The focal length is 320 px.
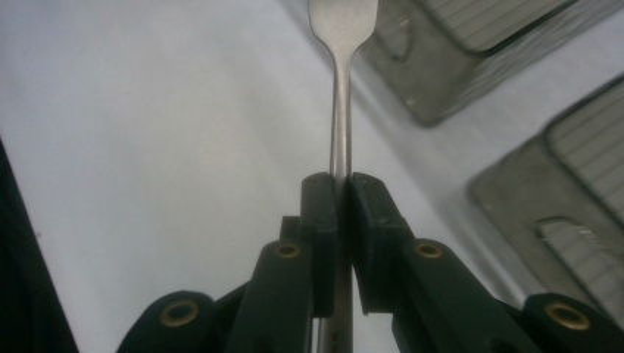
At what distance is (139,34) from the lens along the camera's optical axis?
237 mm

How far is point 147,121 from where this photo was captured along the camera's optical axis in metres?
0.218

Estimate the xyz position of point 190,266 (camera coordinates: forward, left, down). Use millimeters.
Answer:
(190, 72, 54)

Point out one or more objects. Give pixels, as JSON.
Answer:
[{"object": "metal fork", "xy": [339, 111]}]

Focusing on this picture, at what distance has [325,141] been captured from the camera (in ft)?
0.681

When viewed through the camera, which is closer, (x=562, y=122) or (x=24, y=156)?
(x=562, y=122)

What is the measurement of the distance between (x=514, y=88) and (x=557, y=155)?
11.4cm

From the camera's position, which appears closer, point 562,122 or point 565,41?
point 562,122

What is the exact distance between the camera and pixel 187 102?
220 millimetres

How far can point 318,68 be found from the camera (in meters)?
0.223

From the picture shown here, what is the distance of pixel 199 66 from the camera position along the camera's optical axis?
0.228m

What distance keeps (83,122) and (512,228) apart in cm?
27.8

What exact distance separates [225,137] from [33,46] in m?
0.171

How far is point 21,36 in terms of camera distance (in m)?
0.242

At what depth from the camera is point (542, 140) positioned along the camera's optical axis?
4.83 inches

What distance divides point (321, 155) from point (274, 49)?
87 mm

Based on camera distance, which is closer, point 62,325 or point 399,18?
point 399,18

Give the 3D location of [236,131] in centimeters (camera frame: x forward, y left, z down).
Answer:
(21.2, 5.0, -3.0)
